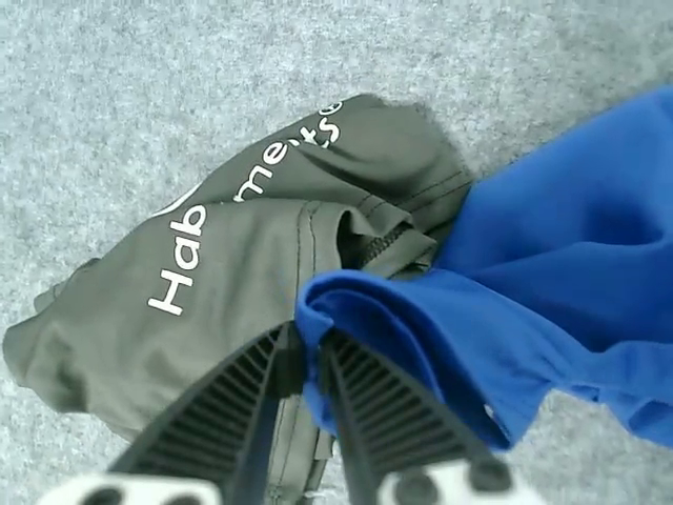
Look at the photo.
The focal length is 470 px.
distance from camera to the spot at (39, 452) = 279 millimeters
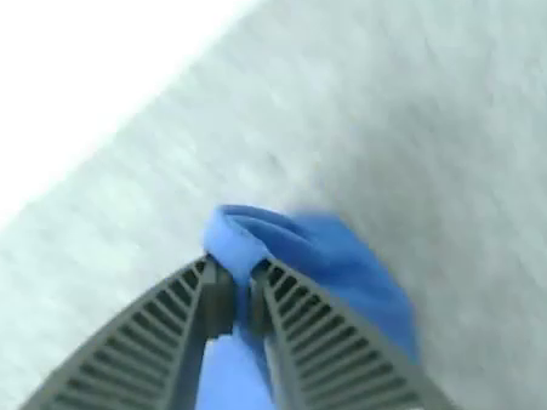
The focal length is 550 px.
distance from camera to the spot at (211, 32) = 489 millimeters
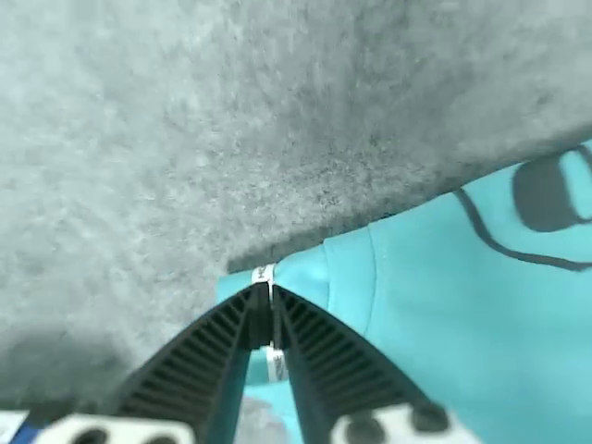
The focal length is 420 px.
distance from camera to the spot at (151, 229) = 205 millimeters
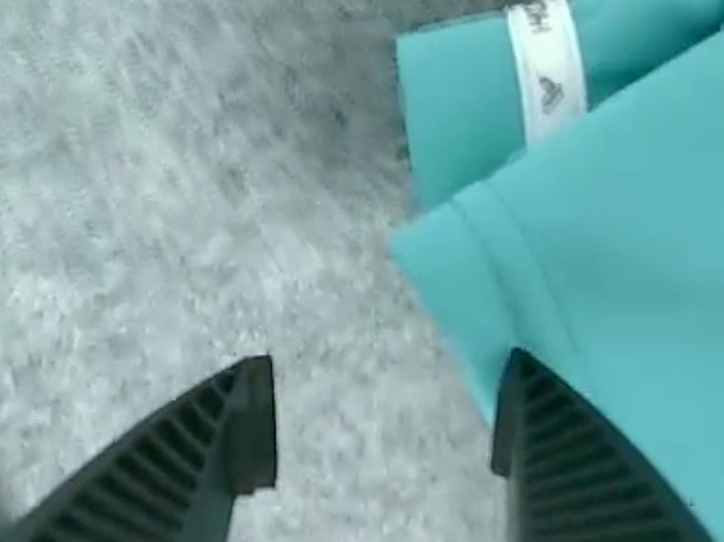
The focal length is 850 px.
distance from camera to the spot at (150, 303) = 171 millimeters
